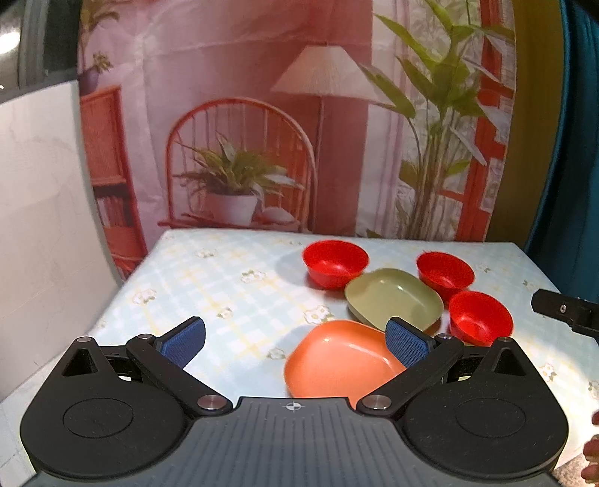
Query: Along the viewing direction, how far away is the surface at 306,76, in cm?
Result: 54.0 centimetres
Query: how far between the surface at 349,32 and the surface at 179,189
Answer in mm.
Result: 599 millimetres
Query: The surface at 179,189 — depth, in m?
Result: 0.728 metres
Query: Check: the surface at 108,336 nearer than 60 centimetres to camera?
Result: yes
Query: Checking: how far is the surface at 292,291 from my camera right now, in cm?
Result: 48.2 centimetres
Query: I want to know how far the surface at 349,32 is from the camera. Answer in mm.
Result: 470 millimetres
